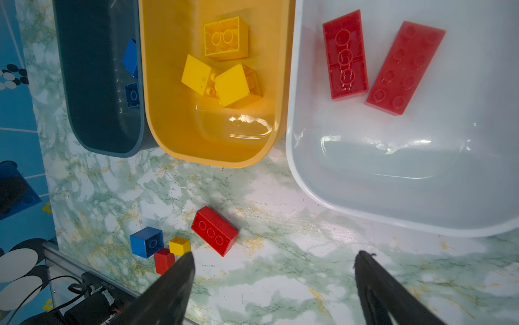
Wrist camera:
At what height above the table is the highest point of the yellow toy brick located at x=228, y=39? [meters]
0.031 m
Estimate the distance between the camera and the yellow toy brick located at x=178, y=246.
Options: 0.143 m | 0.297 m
0.297 m
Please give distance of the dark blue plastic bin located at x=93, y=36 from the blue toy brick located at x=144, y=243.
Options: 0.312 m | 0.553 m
0.312 m
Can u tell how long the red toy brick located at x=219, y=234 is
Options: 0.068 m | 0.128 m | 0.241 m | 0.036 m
0.068 m
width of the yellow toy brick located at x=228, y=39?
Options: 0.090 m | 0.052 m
0.052 m
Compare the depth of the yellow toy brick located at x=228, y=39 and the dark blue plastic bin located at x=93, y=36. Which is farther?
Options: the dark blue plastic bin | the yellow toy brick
the dark blue plastic bin
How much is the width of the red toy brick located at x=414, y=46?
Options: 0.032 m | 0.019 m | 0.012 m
0.032 m
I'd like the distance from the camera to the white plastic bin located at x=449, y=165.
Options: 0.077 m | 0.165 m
0.165 m
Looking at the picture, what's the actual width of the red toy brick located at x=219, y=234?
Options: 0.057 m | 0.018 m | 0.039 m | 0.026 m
0.039 m
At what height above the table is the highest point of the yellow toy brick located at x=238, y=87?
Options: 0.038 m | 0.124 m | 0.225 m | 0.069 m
0.038 m
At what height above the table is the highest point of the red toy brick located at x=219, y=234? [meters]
0.023 m
